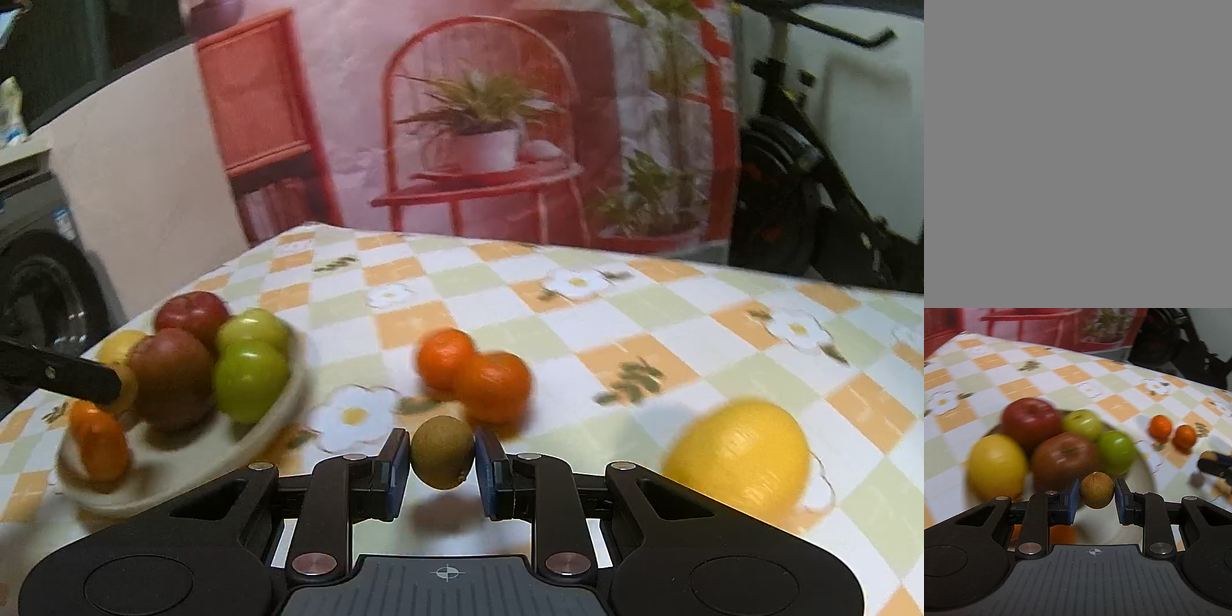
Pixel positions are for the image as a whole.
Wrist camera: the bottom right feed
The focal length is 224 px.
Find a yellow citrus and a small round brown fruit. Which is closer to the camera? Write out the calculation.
Yellow citrus: pixel (997, 465), depth ≈ 17.0 cm
Small round brown fruit: pixel (1097, 492), depth ≈ 13.9 cm
Comparison: 13.9 < 17.0
Answer: small round brown fruit
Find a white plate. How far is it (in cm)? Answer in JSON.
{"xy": [1147, 477], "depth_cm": 24.1}
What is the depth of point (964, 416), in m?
0.263
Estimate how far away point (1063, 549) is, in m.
0.061
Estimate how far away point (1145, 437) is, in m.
0.323
